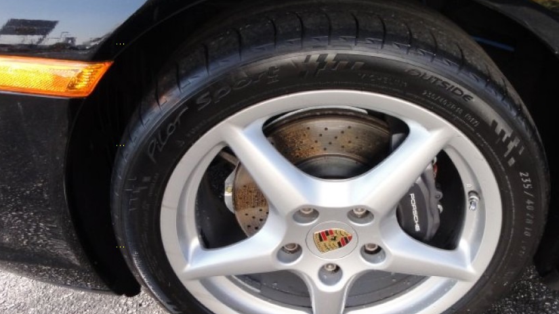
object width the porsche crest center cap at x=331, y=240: 8 cm
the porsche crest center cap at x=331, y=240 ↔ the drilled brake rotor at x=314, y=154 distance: 13 cm
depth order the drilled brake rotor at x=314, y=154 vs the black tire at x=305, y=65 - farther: the drilled brake rotor
